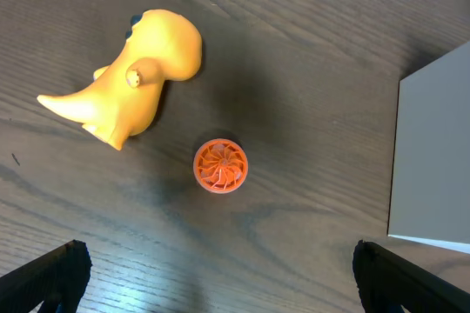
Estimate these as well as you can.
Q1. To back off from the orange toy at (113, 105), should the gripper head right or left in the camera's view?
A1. right

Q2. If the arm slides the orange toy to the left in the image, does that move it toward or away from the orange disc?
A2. away from

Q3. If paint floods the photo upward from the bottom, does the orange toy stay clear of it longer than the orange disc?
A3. yes

